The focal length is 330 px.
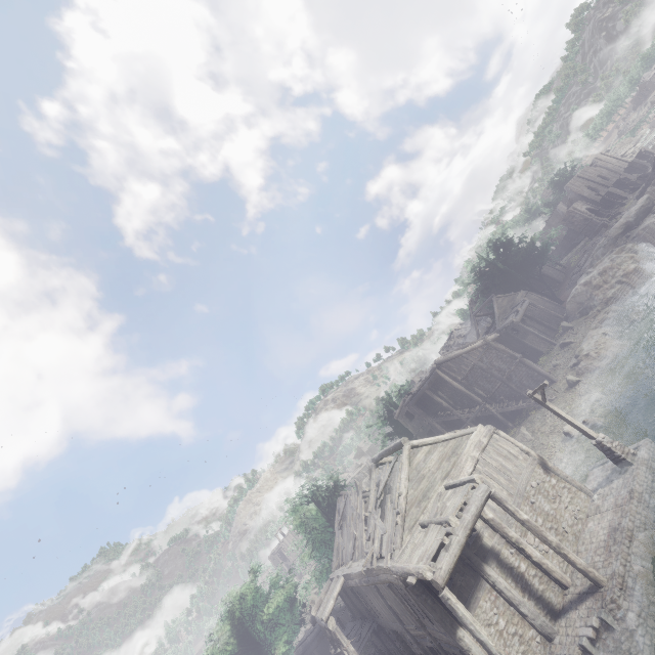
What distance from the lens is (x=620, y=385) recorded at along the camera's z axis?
73.3 feet

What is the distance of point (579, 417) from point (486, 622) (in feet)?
55.6

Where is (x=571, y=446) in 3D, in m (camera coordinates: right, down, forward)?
(16.42, 8.02, 22.03)

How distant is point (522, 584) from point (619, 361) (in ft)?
63.2

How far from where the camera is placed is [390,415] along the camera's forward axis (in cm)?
4569

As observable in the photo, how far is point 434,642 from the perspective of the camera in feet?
45.6

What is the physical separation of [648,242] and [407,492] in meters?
42.5

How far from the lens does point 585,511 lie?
16109 mm

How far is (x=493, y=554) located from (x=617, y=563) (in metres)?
4.26

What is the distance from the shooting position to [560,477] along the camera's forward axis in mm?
17125

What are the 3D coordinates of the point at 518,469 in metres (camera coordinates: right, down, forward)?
(9.98, 7.41, 17.12)

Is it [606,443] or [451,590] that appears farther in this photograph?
[606,443]

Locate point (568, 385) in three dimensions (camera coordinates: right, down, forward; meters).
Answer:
(20.10, 4.82, 27.31)

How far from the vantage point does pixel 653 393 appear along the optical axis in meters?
19.0

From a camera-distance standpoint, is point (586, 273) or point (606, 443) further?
point (586, 273)

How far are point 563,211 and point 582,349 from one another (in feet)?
222

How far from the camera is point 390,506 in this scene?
1561cm

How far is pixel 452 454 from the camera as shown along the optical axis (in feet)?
56.5

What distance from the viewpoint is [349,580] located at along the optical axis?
1983cm

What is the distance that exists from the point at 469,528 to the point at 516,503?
15.7ft

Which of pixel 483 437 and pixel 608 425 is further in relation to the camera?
pixel 608 425

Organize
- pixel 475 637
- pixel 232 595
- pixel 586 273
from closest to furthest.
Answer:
pixel 475 637 < pixel 232 595 < pixel 586 273

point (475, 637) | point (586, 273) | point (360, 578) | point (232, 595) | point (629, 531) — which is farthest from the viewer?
point (586, 273)
